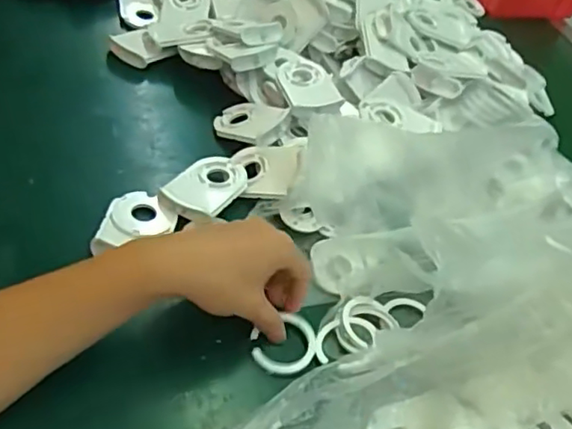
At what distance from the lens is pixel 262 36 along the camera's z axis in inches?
25.97

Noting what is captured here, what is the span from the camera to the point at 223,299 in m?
0.411

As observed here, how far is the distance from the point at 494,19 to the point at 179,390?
3.011 ft

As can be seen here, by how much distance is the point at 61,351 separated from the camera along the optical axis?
1.237ft

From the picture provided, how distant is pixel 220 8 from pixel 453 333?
535mm

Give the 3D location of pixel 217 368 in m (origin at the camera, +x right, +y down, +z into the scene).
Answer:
(-0.051, 0.115, 0.444)

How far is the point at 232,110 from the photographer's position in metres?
0.649

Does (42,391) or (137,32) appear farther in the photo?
(137,32)

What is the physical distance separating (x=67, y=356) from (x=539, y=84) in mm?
745

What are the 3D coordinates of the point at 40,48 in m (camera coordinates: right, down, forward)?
(-0.293, -0.198, 0.711)

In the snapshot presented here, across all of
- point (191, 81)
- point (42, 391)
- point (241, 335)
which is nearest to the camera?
point (42, 391)

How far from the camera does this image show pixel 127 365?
441 mm

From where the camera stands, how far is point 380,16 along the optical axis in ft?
2.254

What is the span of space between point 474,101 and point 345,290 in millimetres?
292

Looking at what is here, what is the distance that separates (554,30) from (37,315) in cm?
107.1

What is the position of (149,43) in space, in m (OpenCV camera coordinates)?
(-0.159, -0.200, 0.698)

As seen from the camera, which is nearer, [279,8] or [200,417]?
[200,417]

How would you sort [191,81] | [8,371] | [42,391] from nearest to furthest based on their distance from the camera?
1. [8,371]
2. [42,391]
3. [191,81]

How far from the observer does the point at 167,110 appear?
2.134ft

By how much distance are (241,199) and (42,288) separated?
227mm

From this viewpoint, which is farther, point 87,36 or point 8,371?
point 87,36

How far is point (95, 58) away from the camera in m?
0.694

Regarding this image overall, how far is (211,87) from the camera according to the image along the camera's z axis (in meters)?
0.694
